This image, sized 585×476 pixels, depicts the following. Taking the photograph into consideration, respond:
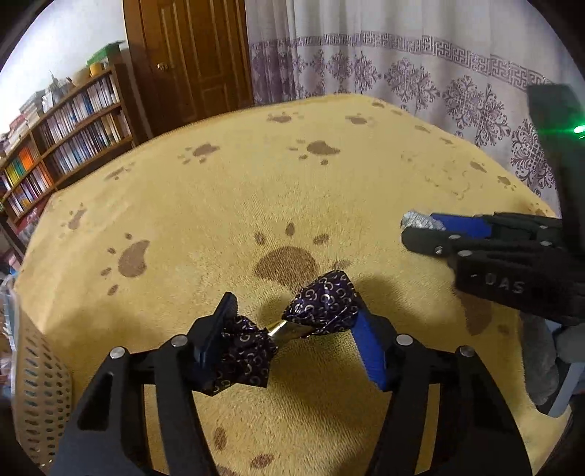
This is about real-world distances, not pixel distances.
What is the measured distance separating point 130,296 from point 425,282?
226 mm

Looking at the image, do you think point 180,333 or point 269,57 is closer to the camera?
point 180,333

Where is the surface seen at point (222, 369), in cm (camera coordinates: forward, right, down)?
(8.1, -2.9, 5.5)

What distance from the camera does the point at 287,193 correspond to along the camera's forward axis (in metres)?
0.211

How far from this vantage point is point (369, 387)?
0.329 ft

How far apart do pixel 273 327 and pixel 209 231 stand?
0.118 meters

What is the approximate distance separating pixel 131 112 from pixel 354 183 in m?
1.542

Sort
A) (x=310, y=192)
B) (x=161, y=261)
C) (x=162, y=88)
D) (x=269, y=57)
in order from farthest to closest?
(x=162, y=88)
(x=269, y=57)
(x=310, y=192)
(x=161, y=261)

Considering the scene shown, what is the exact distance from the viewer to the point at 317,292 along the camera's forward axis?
0.340 feet

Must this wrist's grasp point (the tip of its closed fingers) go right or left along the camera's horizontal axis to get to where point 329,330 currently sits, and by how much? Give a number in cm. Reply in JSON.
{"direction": "right", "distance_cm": 1.8}

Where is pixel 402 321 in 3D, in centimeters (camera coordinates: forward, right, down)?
(12.4, 7.1, 5.2)

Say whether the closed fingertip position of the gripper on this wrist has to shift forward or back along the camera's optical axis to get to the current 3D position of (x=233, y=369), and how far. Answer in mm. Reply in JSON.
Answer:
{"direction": "back", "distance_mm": 48}

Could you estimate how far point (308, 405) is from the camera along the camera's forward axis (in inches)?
3.82

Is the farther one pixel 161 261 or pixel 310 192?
pixel 310 192

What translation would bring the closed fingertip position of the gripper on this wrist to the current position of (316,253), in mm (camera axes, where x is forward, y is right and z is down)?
(33, 19, -25)

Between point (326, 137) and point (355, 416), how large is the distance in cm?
31.3

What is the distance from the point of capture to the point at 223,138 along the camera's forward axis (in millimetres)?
313

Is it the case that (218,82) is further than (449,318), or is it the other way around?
(218,82)

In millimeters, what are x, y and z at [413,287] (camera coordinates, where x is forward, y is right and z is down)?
(138, 86, 33)

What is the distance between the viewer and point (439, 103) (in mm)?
373

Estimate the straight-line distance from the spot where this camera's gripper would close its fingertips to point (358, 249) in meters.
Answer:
0.066

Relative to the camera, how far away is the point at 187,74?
1.107 meters

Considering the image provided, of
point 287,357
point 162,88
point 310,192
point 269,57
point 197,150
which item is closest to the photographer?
point 287,357

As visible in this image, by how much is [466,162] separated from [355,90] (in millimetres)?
633

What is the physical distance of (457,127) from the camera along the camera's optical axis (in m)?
0.406

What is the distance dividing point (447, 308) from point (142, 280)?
23.4 centimetres

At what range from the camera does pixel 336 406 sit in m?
0.095
